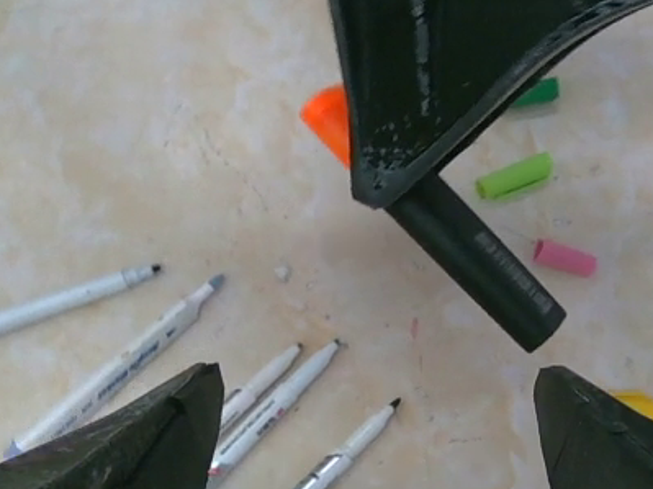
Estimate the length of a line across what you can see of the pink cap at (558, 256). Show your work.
Physical span ≈ 3.3 cm
Edge pixels: (535, 249), (594, 268)
Span in pixels = √((594 - 535)² + (268 - 249)²) = 62 px
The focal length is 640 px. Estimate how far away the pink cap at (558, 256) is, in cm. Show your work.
Depth = focal length × physical span / span in pixels = 640 × 3.3 / 62 = 34.1 cm
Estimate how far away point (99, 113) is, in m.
0.30
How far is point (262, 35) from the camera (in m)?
0.33
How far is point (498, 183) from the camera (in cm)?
32.4
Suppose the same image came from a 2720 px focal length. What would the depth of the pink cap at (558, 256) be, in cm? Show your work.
Depth = focal length × physical span / span in pixels = 2720 × 3.3 / 62 = 144.8 cm
